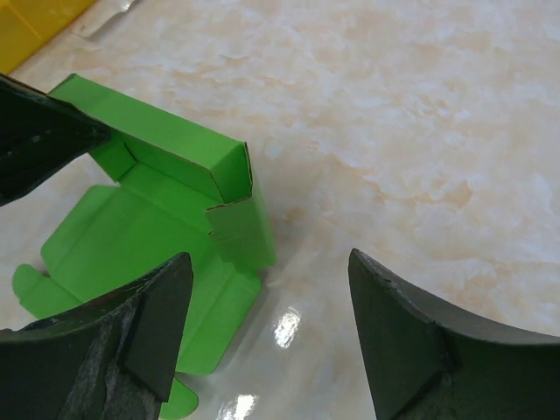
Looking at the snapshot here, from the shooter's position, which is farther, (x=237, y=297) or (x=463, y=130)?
(x=463, y=130)

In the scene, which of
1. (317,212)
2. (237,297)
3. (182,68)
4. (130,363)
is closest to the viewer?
(130,363)

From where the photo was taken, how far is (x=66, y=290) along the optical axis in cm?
22.8

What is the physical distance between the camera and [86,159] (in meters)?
0.28

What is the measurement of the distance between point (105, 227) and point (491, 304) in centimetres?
25.5

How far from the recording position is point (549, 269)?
0.21 metres

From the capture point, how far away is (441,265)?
0.21m

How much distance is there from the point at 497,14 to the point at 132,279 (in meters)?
0.35

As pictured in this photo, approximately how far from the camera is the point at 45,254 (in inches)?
9.41

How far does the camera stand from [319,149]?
0.842 ft

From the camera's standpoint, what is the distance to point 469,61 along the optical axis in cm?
26.9

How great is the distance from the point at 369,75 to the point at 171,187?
179 millimetres

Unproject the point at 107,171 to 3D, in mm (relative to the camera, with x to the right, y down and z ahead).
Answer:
(-124, -29, 244)

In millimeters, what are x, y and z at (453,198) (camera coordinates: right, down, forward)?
(117, -10, 230)

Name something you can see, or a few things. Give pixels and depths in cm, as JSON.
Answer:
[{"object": "box", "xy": [132, 229], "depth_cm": 23.7}]

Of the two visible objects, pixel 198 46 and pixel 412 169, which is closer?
pixel 412 169

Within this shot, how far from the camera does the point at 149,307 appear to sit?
0.314 feet

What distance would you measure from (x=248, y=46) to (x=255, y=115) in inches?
3.02
